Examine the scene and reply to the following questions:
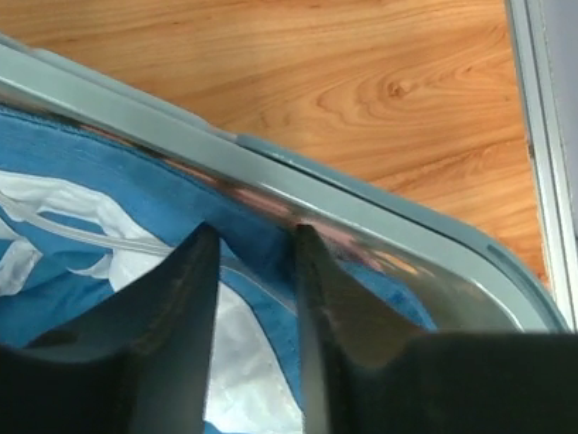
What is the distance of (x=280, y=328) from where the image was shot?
19.5 cm

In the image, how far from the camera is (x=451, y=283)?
15.2cm

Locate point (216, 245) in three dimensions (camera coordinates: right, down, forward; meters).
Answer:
(-0.018, 0.007, 0.141)

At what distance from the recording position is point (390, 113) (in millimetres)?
316

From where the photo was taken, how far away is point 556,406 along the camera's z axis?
0.032 m

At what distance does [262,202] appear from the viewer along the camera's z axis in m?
0.142

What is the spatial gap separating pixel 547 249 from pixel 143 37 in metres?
0.294

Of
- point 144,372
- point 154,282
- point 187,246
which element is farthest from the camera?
point 187,246

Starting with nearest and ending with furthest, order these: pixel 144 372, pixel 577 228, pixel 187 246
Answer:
pixel 144 372 < pixel 187 246 < pixel 577 228

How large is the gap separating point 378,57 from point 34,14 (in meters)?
0.183

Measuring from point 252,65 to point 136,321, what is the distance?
228 mm

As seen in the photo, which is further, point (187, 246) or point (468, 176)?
point (468, 176)

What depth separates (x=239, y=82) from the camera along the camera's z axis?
0.289 meters

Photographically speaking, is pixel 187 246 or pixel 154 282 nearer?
pixel 154 282

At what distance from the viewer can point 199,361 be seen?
11.4 cm

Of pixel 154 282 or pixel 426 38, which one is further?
pixel 426 38

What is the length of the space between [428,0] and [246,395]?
242 millimetres

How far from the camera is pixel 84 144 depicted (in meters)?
0.130

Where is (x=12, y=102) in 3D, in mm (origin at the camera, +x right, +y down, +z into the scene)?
(-65, -27, 126)

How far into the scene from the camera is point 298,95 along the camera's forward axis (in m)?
0.299

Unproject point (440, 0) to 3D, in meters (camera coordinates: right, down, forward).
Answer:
(0.090, -0.129, 0.318)

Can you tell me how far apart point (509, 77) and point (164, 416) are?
321 mm

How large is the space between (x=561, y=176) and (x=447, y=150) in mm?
108
